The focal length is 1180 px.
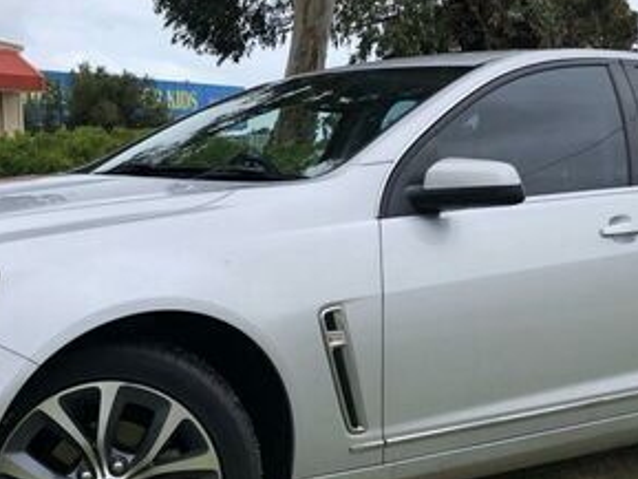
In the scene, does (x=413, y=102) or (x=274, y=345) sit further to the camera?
(x=413, y=102)

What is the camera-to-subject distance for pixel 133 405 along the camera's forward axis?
9.78 feet

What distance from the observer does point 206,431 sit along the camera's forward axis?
9.92 ft

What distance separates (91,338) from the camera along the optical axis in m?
2.95

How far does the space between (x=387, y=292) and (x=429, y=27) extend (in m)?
11.1

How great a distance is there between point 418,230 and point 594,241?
71 cm

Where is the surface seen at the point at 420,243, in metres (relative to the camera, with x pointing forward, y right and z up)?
(3.43, 0.30, -0.01)

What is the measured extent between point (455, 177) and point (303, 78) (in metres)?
1.34

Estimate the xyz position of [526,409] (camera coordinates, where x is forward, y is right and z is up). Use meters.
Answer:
(3.67, 0.65, -0.53)

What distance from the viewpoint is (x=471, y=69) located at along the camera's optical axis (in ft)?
12.9

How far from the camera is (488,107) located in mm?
3853

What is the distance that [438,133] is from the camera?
3671 mm

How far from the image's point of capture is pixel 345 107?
3.99 metres

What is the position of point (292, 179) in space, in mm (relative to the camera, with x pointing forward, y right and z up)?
(3497, -79, 177)

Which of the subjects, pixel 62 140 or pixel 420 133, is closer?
pixel 420 133

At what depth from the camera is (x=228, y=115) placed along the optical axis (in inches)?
175

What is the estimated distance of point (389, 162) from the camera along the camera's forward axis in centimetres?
353

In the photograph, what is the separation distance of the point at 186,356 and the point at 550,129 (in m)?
1.61

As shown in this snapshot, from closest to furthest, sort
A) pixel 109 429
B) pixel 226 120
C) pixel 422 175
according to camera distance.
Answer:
1. pixel 109 429
2. pixel 422 175
3. pixel 226 120

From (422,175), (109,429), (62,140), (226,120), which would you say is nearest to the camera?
(109,429)

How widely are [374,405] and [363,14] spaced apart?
10.6 metres

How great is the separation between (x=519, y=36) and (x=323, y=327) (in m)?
14.1
